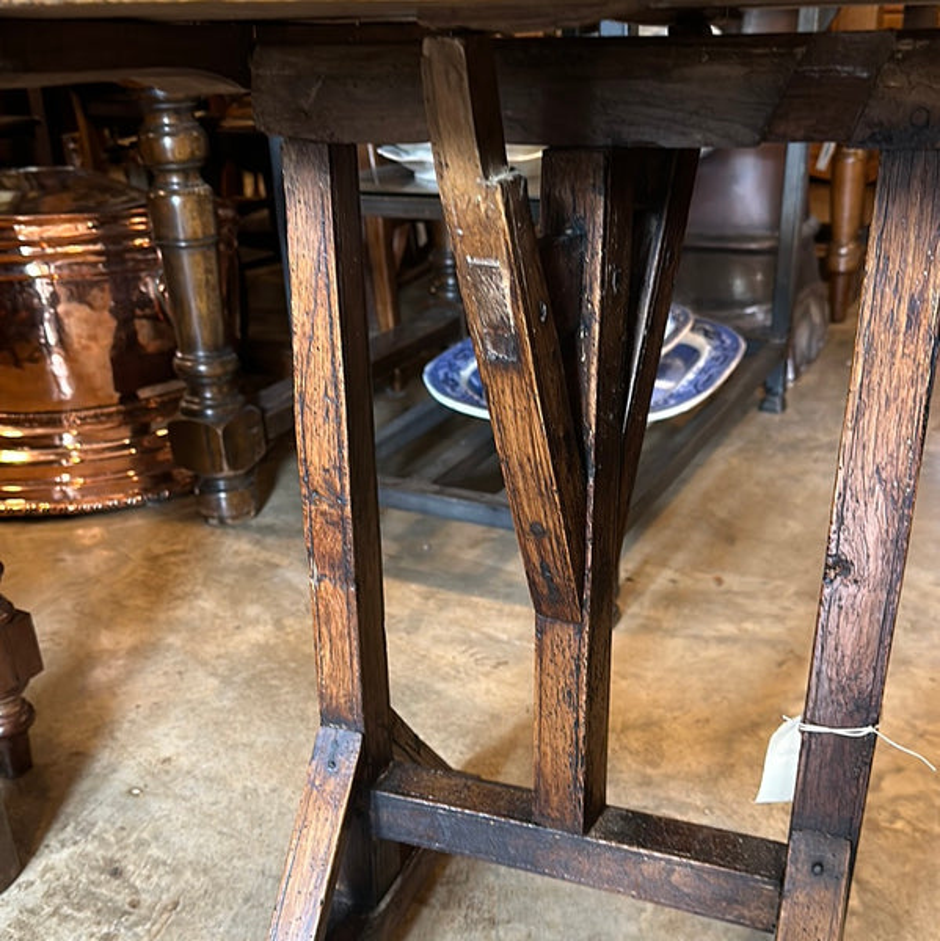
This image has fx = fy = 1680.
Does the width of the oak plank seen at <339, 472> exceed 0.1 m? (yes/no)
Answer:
No.
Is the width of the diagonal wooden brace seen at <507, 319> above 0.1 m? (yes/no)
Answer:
No.
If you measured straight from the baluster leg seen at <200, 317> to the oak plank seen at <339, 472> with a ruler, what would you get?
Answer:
~0.91 m.
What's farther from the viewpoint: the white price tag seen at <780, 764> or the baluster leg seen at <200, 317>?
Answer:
The baluster leg.
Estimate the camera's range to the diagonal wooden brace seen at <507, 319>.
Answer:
~1.14 m.
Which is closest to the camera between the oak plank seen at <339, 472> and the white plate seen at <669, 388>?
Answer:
The oak plank.
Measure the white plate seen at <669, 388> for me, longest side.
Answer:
~0.43 m.
